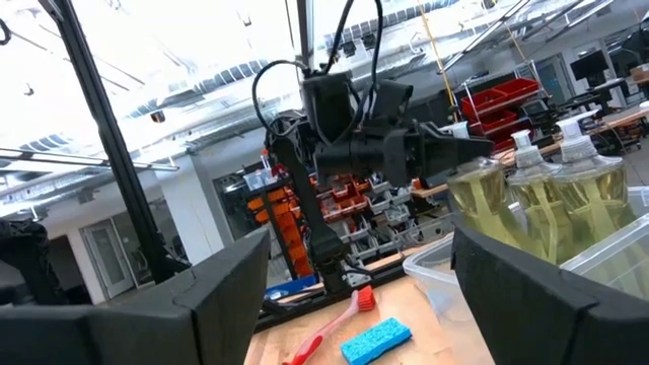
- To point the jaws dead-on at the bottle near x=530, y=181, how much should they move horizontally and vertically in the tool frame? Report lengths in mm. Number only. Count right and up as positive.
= [235, -78]
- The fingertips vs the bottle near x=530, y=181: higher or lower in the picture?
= lower
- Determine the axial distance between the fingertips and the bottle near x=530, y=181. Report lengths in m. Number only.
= 0.269
